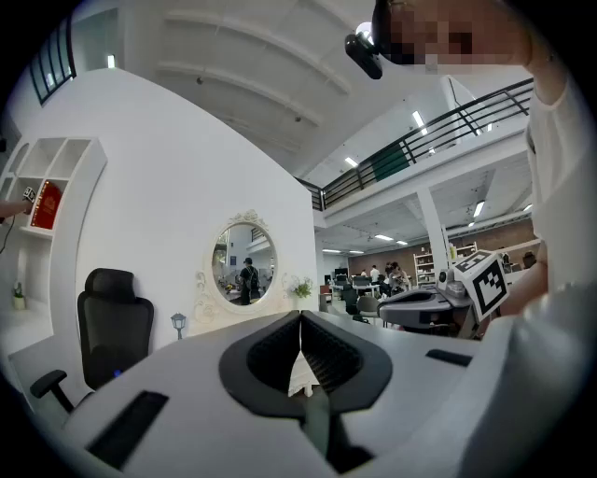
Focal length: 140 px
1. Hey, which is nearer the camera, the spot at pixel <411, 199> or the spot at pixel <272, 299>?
The spot at pixel <272, 299>
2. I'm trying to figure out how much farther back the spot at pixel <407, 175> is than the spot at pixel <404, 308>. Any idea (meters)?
About 1.92 m
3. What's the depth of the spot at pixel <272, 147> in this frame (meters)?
About 4.50 m
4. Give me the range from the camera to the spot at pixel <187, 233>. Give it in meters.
About 0.74 m
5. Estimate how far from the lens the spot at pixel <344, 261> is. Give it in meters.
About 6.20 m
